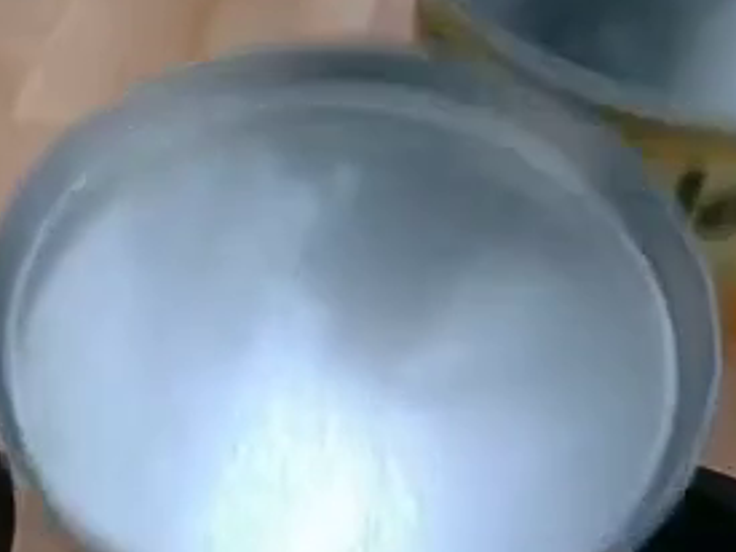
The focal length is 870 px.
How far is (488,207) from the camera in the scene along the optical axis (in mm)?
95

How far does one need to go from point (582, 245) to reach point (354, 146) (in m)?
0.027

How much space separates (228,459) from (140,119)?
4.2cm

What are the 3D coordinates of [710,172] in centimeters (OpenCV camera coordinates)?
(3.7, -1.1, 10.3)

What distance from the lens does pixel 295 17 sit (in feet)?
0.871

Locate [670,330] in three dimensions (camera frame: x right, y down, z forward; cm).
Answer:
(2.8, 0.5, 8.7)

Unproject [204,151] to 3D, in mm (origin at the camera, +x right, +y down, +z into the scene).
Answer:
(-18, -14, 96)

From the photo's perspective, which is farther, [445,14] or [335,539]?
[445,14]

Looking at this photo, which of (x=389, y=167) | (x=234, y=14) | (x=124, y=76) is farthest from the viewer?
(x=234, y=14)

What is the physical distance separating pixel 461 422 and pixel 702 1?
0.215ft

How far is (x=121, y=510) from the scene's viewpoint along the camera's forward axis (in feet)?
0.228

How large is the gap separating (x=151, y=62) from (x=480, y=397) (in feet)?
0.643

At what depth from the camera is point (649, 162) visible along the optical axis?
10.2cm

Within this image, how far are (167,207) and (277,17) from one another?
0.187 metres

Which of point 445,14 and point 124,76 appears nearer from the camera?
point 445,14

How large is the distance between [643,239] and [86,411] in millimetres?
58

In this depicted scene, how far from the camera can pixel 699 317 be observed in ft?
0.287

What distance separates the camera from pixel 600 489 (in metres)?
0.076

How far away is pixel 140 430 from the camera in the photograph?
0.075m

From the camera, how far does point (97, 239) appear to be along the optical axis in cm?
8.8

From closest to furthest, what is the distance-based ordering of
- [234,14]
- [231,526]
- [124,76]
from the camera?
[231,526]
[124,76]
[234,14]

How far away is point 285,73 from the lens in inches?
4.03

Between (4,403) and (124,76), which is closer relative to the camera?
(4,403)
